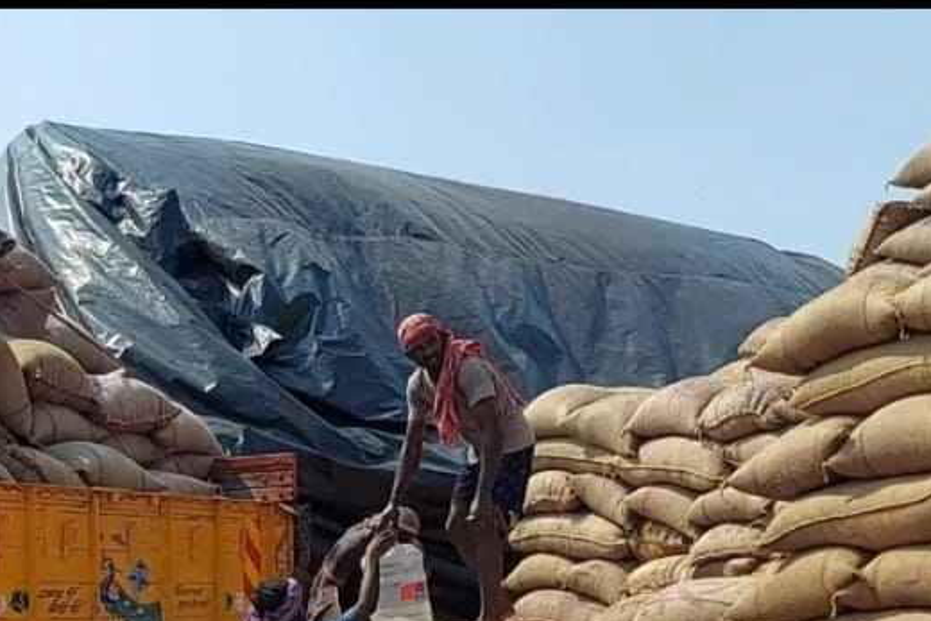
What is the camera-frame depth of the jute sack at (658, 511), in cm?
698.8
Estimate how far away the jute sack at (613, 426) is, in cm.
738.7
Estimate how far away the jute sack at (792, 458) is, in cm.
457.4
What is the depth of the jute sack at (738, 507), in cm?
657.4
